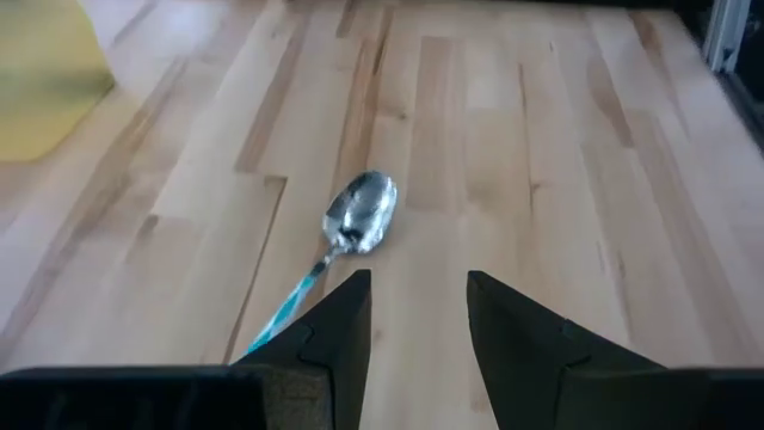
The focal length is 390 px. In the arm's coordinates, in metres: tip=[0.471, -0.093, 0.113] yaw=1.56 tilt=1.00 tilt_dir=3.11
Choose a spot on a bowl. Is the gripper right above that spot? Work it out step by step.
Bowl: pixel (45, 78)
Going straight down, the gripper lands at: (399, 389)
Error right in the picture ≈ -0.255 m
Error up in the picture ≈ 0.199 m
Picture right, in the arm's axes = (cos(yaw), sin(yaw)) = (cos(1.56), sin(1.56)) = (0.011, 1.000)
Picture up, in the arm's axes = (-sin(yaw), cos(yaw)) = (-1.000, 0.011)
Move = error right × picture right + error up × picture up = -0.255 × (0.011, 1.000) + 0.199 × (-1.000, 0.011) = (-0.202, -0.253) m
Target = tip + move = (0.471, -0.093) + (-0.202, -0.253) = (0.269, -0.346) m
Length of the move = √((-0.202)² + (-0.253)²) = 0.324 m
Lined up (within 0.02 m)? 0.324 ≥ 0.02, so no
